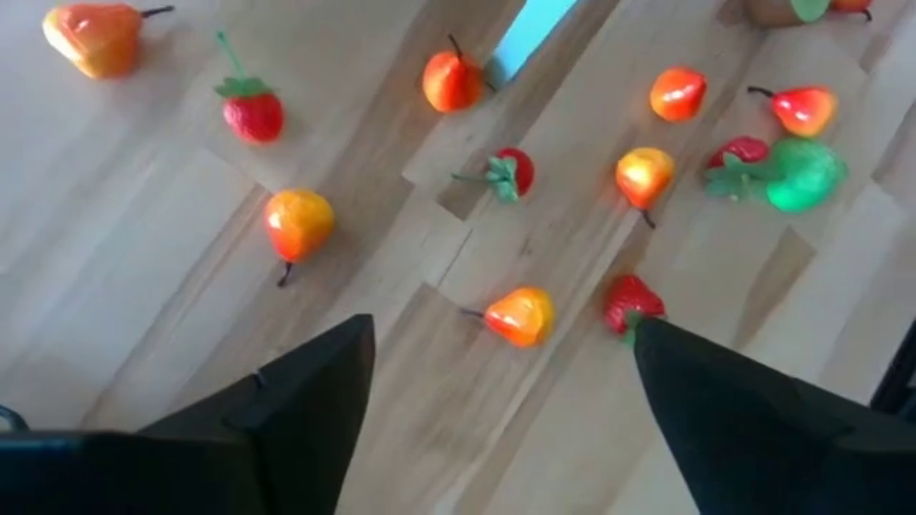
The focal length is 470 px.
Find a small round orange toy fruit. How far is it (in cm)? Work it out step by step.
Pixel: (296, 209)
Endpoints: (271, 241), (333, 227)
Size in pixels = sqrt((333 - 271)^2 + (241 - 227)^2) = 64 px
Physical size ≈ 2.9 cm
Depth = focal length * physical size / size in pixels = 470 * 2.9 / 64 = 21.3 cm
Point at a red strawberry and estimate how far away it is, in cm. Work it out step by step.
Pixel: (631, 301)
Endpoints: (610, 327), (648, 289)
Size in pixels = sqrt((648 - 610)^2 + (327 - 289)^2) = 54 px
Physical size ≈ 3.1 cm
Depth = focal length * physical size / size in pixels = 470 * 3.1 / 54 = 27.0 cm
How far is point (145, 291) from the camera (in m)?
0.22
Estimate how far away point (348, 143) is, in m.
0.25
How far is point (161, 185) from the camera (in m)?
0.23
